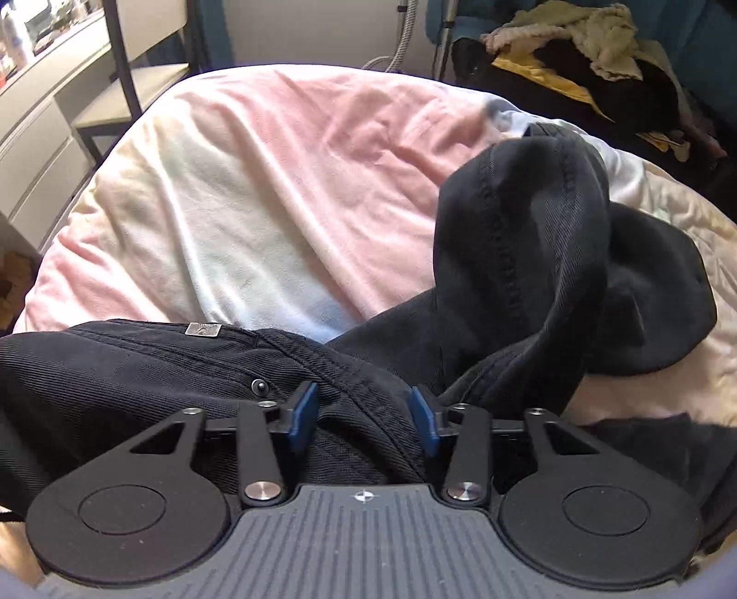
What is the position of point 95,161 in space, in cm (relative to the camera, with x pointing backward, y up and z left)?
(-79.3, 48.4, 88.2)

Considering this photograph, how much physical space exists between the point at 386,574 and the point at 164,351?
163 mm

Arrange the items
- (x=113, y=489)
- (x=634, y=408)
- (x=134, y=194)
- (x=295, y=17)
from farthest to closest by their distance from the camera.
1. (x=295, y=17)
2. (x=134, y=194)
3. (x=634, y=408)
4. (x=113, y=489)

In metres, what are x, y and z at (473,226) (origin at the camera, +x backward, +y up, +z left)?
(-0.177, 0.045, -0.059)

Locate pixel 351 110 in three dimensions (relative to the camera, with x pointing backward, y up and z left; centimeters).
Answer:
(-31.7, 20.5, 1.4)

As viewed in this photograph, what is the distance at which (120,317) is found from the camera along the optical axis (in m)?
0.217

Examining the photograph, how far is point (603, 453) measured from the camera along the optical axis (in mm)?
63

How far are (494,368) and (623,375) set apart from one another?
0.182 m

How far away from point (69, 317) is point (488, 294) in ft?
1.003

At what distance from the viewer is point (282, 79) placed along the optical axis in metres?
0.324

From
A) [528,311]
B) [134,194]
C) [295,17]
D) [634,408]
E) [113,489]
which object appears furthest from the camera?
[295,17]

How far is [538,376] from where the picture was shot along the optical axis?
5.22 inches

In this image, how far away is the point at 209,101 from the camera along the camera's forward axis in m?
0.309

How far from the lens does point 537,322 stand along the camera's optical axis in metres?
0.153

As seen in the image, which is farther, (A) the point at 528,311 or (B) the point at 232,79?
(B) the point at 232,79

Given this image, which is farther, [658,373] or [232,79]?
[232,79]

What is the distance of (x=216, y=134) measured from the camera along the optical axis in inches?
11.64

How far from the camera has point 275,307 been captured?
233mm

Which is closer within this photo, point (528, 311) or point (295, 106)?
point (528, 311)

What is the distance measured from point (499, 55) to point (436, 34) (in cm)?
23.4

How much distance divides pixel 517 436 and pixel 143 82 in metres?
1.306

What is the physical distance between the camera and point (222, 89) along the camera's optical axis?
313 millimetres

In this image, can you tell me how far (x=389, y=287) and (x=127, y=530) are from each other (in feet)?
0.712
